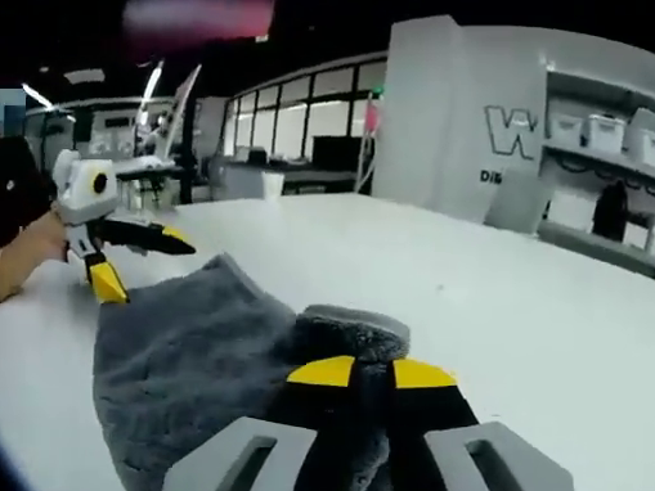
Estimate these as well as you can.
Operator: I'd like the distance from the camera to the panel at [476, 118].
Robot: ~219.5 centimeters
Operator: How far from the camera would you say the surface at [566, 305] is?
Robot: ~30.4 centimeters
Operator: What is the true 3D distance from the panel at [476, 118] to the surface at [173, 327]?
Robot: ~288.0 centimeters
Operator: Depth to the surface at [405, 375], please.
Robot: ~9.0 centimeters
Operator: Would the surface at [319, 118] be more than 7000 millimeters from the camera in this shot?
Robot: No
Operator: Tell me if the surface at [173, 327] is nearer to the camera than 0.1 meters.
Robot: No
